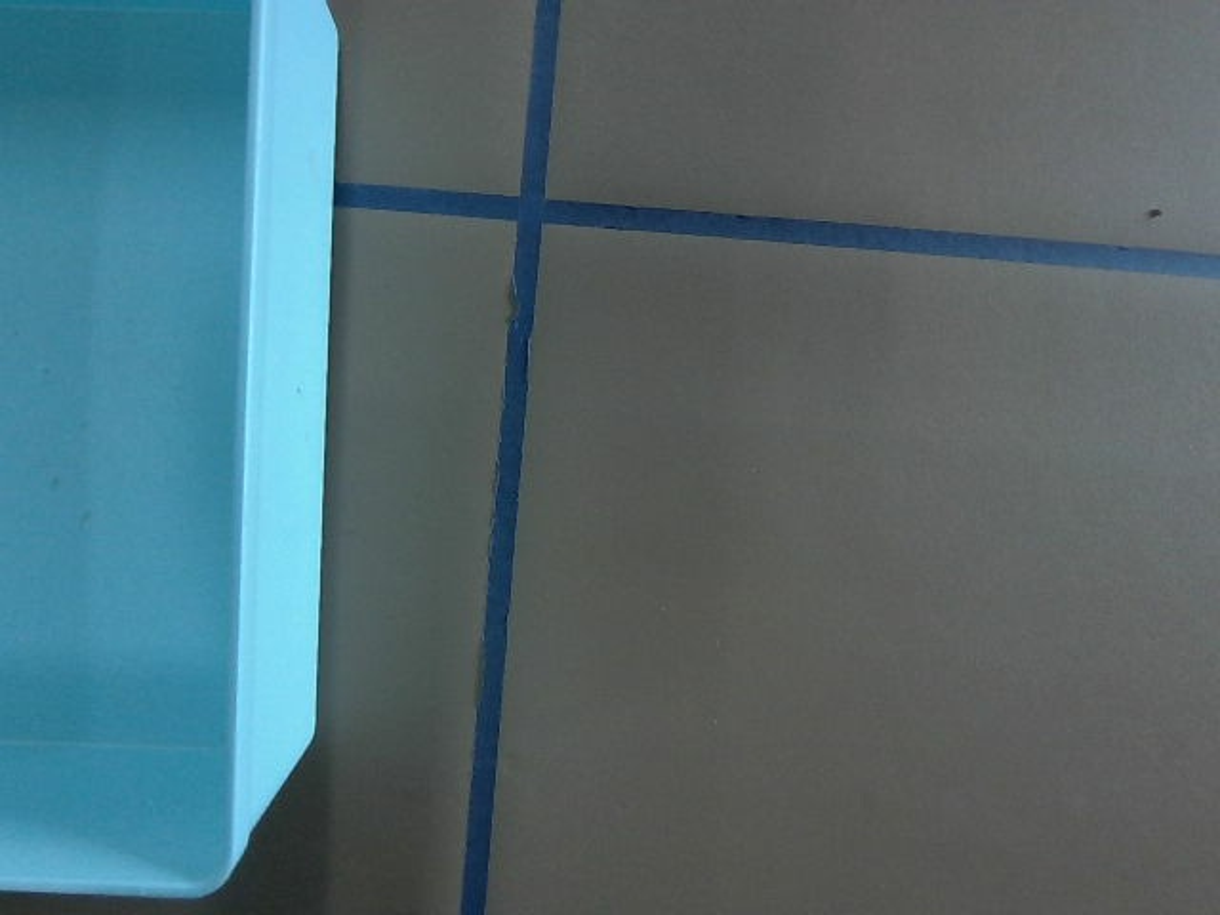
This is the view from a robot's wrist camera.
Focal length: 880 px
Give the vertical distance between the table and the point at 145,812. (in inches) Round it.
2
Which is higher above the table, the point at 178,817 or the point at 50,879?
point at 50,879
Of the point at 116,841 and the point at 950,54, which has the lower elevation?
point at 950,54
